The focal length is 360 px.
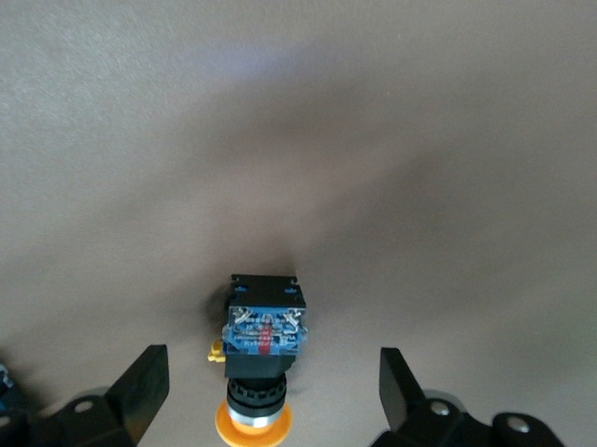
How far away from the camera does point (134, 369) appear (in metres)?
0.128

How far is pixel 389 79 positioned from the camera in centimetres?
15.1

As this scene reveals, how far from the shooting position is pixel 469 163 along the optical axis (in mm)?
168

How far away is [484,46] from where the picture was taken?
0.497 ft

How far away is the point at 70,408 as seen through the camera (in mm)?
103

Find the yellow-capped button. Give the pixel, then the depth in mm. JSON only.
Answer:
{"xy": [264, 349], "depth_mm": 151}

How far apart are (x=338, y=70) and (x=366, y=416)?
19.1 cm

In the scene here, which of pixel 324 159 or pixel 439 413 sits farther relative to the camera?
pixel 324 159

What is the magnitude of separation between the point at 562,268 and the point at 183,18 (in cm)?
22.3

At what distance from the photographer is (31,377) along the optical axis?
175 mm

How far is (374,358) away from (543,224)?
0.113 meters

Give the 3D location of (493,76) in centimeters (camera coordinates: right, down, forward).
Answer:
(8.4, -6.5, 15.6)

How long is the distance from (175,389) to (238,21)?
0.583 ft

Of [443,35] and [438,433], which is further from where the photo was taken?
[443,35]

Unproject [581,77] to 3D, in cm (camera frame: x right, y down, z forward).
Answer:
(12.7, -6.7, 16.2)

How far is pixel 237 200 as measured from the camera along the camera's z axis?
0.160 m

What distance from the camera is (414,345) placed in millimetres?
200

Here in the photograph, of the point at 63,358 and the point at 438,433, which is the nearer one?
the point at 438,433
